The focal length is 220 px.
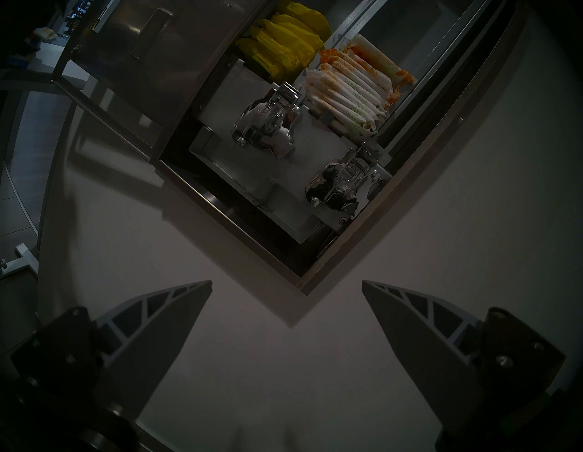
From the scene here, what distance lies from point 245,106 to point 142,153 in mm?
178

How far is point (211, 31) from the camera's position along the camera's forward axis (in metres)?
0.27

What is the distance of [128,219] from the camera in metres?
0.40

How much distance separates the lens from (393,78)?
0.811 ft

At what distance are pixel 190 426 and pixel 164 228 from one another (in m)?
0.57

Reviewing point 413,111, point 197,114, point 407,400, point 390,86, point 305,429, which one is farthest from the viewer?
point 305,429

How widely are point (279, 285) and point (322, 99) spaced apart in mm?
286

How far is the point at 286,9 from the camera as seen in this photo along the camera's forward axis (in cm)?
25.4

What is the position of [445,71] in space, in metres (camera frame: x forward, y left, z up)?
(0.242, -0.206, 0.200)

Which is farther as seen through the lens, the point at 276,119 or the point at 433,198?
the point at 433,198

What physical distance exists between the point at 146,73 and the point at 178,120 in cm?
10.2

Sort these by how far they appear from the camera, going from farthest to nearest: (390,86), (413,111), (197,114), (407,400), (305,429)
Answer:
(305,429)
(407,400)
(197,114)
(413,111)
(390,86)

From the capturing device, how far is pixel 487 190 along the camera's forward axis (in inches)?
11.21

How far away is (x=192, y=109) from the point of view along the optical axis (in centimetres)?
29.2

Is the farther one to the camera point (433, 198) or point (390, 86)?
point (433, 198)

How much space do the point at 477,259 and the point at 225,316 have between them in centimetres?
44.1

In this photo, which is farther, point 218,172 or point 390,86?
point 218,172

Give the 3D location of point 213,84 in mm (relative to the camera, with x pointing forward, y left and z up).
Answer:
(285, 103, 192)

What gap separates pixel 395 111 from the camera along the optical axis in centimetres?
26.2

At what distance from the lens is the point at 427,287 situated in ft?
1.08

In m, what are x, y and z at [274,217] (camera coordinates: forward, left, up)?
(0.305, 0.019, 0.009)

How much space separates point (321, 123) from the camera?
274 millimetres

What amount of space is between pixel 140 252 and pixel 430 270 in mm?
520
